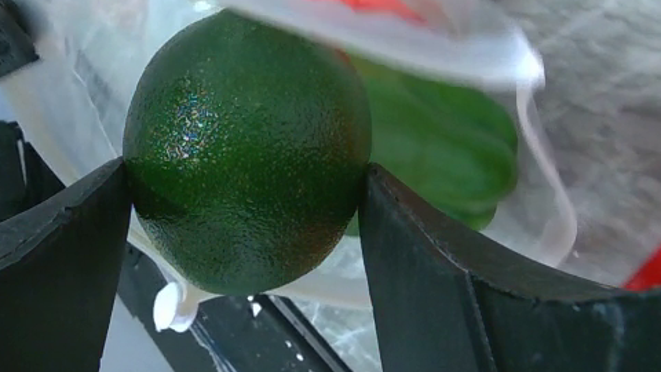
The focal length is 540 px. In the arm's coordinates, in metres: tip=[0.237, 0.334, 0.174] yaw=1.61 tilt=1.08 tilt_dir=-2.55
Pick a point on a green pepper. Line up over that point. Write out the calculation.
Green pepper: pixel (459, 167)
Where the gripper would land: (243, 173)
Offset right in the picture ≈ 0.004 m
Offset up in the picture ≈ -0.011 m
Picture right, in the arm's axes = (cos(yaw), sin(yaw)) = (cos(1.61), sin(1.61)) = (-0.039, 0.999)
Picture up, in the arm's axes = (-sin(yaw), cos(yaw)) = (-0.999, -0.039)
Move = offset right * picture right + offset up * picture up = 0.004 * (-0.039, 0.999) + (-0.011) * (-0.999, -0.039) = (0.011, 0.004) m
Target = tip + move = (0.237, 0.334) + (0.011, 0.004) = (0.248, 0.338) m
Distance to move = sqrt(0.011^2 + 0.004^2) = 0.012 m
Lined up already (within 0.02 m)? 0.012 < 0.02, so yes
